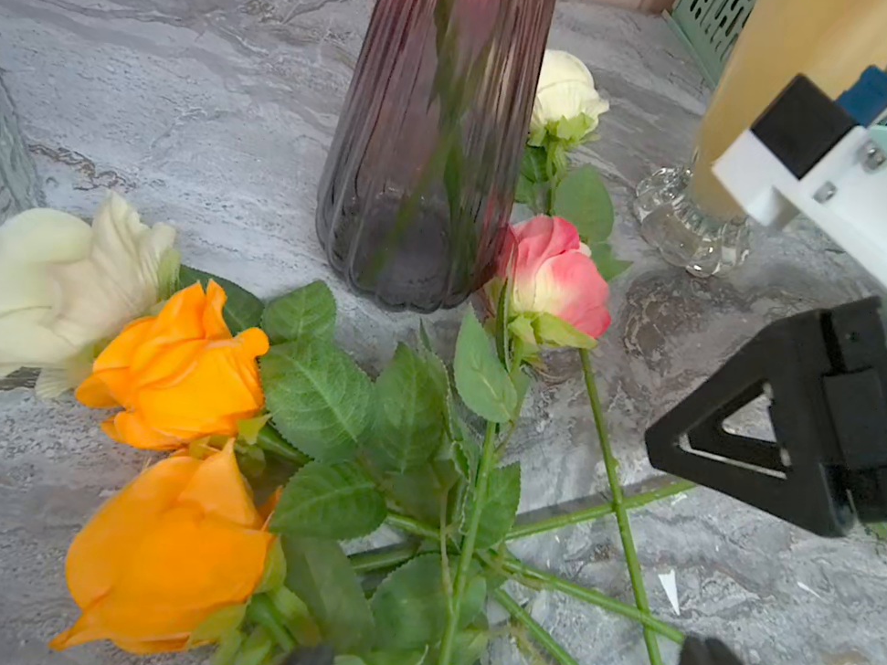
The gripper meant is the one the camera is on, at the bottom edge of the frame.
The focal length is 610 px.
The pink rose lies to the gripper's right.
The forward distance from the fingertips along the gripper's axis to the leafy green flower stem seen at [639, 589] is 142 millimetres.
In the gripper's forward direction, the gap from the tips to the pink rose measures 220 millimetres.
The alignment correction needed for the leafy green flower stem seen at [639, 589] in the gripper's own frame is 64 millimetres to the right and 151 millimetres down.
